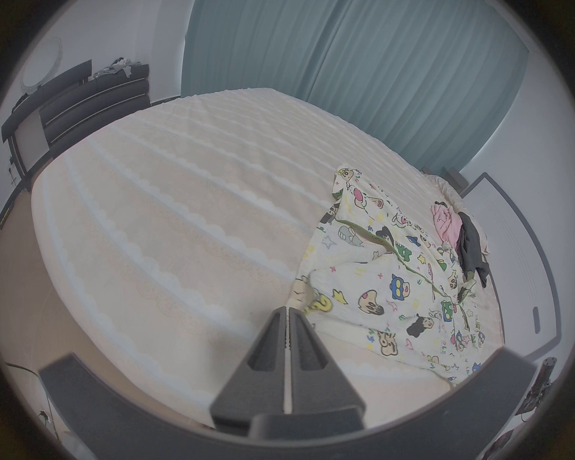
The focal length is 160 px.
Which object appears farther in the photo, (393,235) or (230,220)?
(393,235)

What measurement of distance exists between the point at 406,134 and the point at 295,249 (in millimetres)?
1619

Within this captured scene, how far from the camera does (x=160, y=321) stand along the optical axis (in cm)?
10.3

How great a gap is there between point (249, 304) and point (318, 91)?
1.591 metres

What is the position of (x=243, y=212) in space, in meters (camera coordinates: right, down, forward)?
(-0.057, -0.024, 0.204)

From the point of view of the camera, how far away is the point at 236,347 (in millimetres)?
114

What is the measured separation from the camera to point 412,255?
10.13 inches

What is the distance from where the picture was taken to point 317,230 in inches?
8.87

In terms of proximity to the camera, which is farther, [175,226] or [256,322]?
[175,226]

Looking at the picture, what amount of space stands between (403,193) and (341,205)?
400mm

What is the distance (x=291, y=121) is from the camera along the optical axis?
19.78 inches

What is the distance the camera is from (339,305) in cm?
14.8

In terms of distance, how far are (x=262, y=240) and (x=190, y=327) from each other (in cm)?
12.2

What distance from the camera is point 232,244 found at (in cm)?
17.2

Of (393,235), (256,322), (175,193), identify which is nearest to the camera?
(256,322)

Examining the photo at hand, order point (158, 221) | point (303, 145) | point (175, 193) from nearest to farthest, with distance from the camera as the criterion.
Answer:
point (158, 221) < point (175, 193) < point (303, 145)

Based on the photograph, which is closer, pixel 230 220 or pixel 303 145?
pixel 230 220

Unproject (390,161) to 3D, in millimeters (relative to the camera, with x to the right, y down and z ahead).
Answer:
(543, -354, 676)

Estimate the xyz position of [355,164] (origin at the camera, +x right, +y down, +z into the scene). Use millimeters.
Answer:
(213, -202, 438)

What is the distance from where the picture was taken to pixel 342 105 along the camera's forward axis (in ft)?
3.542

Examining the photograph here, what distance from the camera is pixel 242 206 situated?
0.208 meters

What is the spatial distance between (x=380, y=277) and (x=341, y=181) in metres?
0.221

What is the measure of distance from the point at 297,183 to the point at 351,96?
1373 millimetres
